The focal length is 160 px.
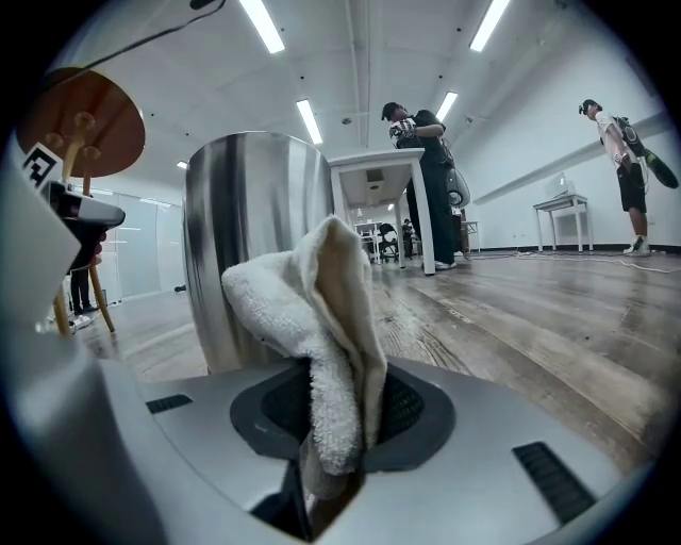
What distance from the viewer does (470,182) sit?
11.497 feet

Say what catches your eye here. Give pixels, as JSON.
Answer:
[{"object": "bin", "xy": [253, 240]}, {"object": "cloth", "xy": [320, 331]}]

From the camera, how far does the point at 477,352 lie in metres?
0.17

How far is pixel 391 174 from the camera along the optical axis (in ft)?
3.11

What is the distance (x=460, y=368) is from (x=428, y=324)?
0.475ft

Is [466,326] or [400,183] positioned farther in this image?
[400,183]

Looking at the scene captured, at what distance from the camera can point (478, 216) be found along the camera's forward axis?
3.72 m

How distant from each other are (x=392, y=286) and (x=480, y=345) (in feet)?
1.80

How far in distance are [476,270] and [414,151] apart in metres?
0.81

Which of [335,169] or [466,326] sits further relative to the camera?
[335,169]

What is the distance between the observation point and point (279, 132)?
3139mm

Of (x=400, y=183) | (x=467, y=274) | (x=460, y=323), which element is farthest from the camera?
(x=400, y=183)

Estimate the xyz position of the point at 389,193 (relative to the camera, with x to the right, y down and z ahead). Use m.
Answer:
(0.410, -0.701, 1.285)

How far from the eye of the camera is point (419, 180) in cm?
82.2

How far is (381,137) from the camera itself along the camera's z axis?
3.58 m

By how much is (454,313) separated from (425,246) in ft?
2.15

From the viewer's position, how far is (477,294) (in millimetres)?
405

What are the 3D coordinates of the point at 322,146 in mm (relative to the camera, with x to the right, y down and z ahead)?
(-572, -3639, 3869)
